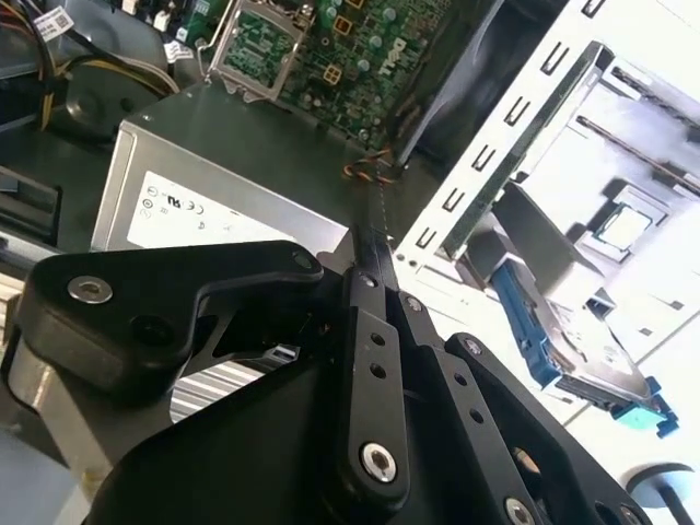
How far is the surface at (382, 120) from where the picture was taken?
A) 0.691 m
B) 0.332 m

B)

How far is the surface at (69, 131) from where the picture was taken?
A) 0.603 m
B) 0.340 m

B)

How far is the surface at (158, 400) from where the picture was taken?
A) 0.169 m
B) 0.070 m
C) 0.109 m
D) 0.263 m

B)

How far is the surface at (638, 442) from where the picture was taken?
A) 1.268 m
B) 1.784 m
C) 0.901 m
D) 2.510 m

B)

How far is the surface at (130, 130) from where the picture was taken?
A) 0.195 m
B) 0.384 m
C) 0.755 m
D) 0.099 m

A)

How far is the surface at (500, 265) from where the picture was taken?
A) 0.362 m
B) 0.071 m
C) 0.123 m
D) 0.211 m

A)

